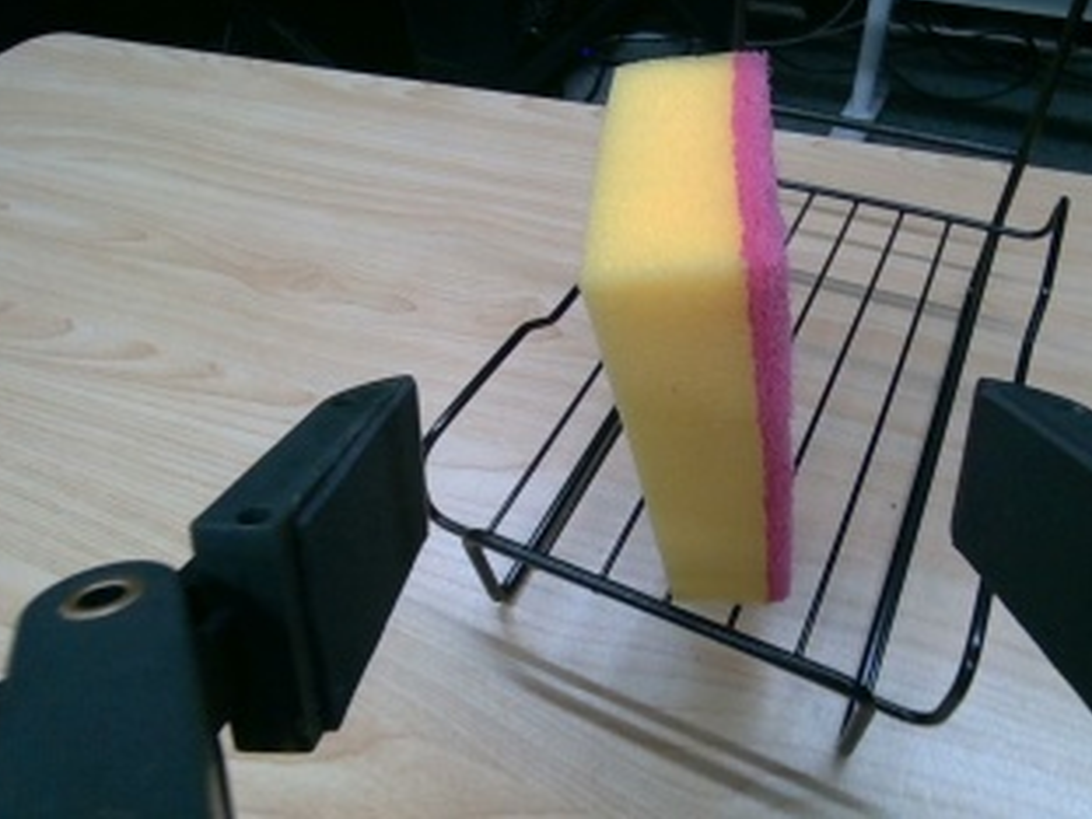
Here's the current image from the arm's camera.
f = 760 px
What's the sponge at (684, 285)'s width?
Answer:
roughly 3.1 cm
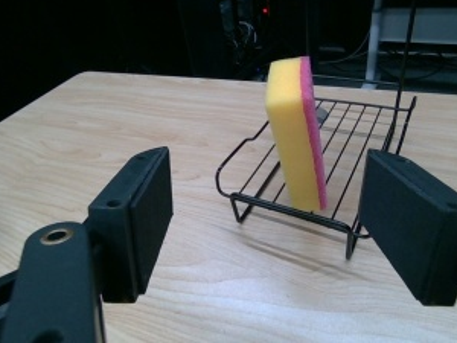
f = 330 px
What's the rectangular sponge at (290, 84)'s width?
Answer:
roughly 3.1 cm
